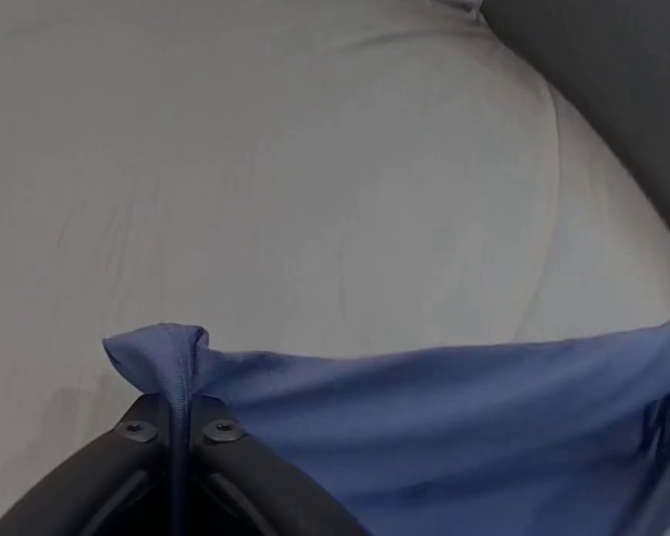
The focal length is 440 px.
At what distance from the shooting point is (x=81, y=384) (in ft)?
0.794

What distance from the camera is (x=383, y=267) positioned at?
1.356 ft

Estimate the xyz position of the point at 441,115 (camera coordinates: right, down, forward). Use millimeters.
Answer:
(177, -228, 665)

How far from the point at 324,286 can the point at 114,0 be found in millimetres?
582

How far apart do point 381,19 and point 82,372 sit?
36.67 inches

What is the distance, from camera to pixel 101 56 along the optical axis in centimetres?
44.4

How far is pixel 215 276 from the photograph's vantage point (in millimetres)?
333

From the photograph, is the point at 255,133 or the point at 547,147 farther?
the point at 547,147

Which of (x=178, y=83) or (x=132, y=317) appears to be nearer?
(x=132, y=317)

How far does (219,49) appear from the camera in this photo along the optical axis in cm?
54.9

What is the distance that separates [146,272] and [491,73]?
0.899 metres

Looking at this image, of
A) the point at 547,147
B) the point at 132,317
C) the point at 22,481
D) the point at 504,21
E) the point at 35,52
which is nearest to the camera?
the point at 22,481

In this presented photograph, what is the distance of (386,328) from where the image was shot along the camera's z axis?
0.372 meters

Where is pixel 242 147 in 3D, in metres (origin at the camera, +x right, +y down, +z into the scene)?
(-0.093, -0.124, 0.435)

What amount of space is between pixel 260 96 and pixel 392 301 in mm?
299

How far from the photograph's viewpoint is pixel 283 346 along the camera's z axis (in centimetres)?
32.3

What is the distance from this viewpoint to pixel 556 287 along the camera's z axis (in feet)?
1.678

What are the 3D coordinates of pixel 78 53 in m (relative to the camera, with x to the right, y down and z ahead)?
(-0.306, -0.268, 0.433)

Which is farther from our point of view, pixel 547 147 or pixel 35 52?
pixel 547 147

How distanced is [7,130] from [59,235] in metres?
0.150

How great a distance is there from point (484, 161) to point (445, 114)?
0.106 meters

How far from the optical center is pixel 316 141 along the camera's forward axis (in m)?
0.490

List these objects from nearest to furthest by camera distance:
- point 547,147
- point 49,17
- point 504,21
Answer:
point 49,17 < point 547,147 < point 504,21
